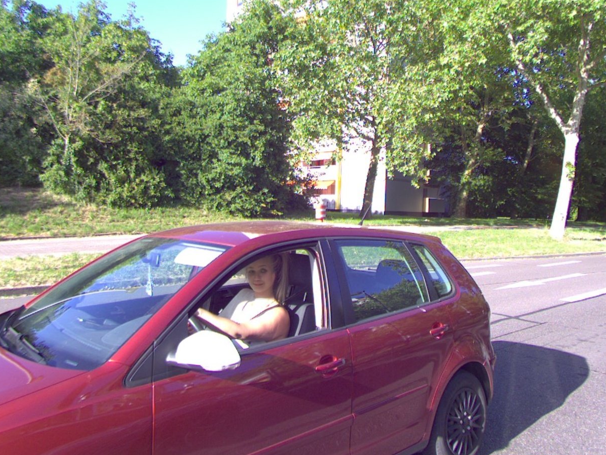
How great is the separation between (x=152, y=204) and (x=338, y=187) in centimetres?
2977

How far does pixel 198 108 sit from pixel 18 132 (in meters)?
7.61

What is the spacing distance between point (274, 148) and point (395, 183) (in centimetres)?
2486

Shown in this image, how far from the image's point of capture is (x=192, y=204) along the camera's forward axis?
21429mm

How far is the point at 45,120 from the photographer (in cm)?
1946

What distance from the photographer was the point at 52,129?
1965 cm

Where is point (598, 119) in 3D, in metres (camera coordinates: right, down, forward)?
(25.83, -9.16, 44.89)

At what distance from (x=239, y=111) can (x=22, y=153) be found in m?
9.20

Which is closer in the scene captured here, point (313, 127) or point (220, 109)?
point (313, 127)

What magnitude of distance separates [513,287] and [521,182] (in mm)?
33966

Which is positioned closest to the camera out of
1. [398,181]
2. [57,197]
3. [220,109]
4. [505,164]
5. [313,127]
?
[57,197]

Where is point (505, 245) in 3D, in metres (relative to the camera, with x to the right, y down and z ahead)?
(7.42, 0.64, 18.81)

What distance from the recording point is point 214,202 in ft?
71.6

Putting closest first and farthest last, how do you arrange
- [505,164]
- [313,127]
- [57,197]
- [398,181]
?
[57,197]
[313,127]
[505,164]
[398,181]

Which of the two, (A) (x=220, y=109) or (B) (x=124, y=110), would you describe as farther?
(A) (x=220, y=109)

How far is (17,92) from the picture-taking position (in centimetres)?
1967

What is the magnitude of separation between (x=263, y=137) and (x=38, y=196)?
962 centimetres

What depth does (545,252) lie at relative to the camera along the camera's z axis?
61.3 ft

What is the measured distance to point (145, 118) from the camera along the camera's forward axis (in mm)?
21411

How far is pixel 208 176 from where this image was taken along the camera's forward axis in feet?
71.7

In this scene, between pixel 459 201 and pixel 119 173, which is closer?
pixel 119 173

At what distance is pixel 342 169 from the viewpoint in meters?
48.5

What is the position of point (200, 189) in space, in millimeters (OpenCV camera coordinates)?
(-4740, -1697, 22822)
